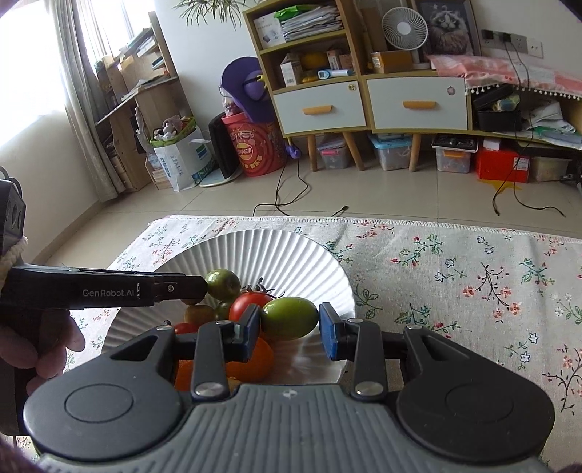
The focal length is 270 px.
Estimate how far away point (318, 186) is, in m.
1.086
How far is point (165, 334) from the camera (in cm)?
8.2
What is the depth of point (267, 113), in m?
1.135
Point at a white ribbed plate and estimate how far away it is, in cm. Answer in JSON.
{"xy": [291, 263], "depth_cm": 22.1}
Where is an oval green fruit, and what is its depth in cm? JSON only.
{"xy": [290, 317], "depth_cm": 13.3}
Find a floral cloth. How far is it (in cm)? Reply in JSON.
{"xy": [502, 293], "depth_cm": 16.7}
